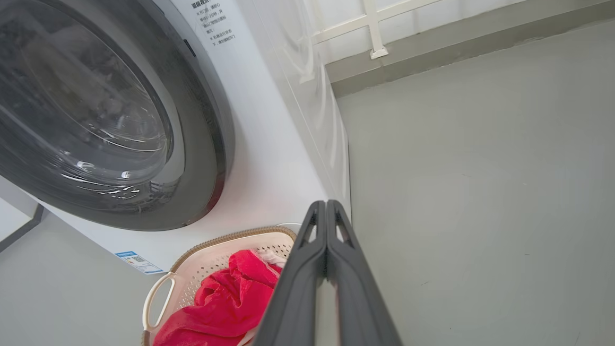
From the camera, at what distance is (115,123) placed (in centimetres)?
44.3

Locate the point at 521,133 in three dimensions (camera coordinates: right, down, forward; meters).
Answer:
(0.498, -0.092, 0.582)

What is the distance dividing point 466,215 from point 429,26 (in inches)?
35.57

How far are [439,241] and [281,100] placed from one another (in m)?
0.383

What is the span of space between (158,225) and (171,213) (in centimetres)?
5.1

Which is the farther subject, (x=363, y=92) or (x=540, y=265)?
(x=363, y=92)

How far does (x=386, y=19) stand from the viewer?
103.4 centimetres

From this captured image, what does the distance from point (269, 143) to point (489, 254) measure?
40.3 centimetres

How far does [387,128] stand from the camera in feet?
2.636

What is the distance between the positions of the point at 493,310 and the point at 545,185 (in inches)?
10.85

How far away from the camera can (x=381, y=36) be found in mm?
1076

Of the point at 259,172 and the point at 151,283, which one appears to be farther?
the point at 151,283

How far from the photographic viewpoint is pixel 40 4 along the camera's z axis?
10.85 inches

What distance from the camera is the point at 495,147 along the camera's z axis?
586 mm

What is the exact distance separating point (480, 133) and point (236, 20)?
627mm

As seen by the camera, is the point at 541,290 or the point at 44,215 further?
the point at 44,215

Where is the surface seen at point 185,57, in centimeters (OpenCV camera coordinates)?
(-12.7, -12.2, 27.2)

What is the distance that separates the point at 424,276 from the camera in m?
0.445

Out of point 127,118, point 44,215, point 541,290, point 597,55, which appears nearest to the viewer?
point 541,290

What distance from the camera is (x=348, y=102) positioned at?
100.0 centimetres

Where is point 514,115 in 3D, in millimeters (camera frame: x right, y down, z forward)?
(523, -146, 631)

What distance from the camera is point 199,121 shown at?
0.321m

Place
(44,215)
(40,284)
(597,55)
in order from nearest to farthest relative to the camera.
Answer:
(597,55) < (40,284) < (44,215)
